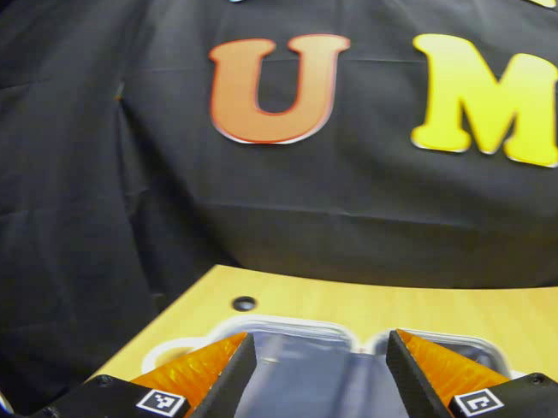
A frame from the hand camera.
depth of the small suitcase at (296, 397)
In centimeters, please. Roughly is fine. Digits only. 24
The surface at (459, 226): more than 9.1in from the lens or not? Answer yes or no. yes
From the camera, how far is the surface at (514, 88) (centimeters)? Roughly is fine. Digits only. 32
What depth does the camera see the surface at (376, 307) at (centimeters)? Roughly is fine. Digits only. 47
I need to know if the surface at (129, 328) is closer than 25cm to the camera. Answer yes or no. no
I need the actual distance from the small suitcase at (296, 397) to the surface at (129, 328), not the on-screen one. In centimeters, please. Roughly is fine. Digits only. 59
